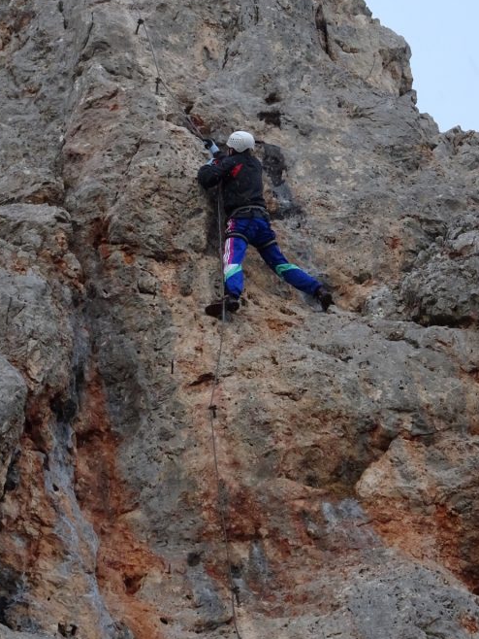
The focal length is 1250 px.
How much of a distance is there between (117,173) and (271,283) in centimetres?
209

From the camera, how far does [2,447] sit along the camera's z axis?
1032 centimetres

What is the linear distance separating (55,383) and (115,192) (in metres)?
2.96

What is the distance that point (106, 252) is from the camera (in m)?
13.2

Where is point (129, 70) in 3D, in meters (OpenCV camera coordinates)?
(-1.35, -3.04, 15.18)

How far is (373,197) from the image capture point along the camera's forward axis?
14824mm

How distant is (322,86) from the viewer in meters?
16.4

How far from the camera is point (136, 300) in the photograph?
1284 cm

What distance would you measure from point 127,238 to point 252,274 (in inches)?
56.8

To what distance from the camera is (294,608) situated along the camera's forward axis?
418 inches

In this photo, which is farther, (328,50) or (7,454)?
(328,50)

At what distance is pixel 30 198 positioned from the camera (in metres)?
13.7

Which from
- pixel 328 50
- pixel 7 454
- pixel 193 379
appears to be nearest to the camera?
pixel 7 454

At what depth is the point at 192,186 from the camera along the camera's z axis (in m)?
13.8

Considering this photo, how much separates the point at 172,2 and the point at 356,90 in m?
2.84

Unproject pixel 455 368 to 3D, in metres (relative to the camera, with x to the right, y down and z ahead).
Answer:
(2.16, 0.49, 12.58)

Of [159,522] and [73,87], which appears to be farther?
[73,87]

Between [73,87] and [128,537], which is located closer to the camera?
[128,537]

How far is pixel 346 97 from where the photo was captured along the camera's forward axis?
53.6 ft

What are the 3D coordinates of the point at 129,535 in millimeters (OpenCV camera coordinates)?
(-1000, 1958, 11371)

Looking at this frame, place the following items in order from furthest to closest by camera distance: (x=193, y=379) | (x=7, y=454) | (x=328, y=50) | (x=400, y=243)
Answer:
1. (x=328, y=50)
2. (x=400, y=243)
3. (x=193, y=379)
4. (x=7, y=454)

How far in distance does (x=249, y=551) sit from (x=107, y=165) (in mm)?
4924

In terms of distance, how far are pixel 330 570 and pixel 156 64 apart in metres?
7.37
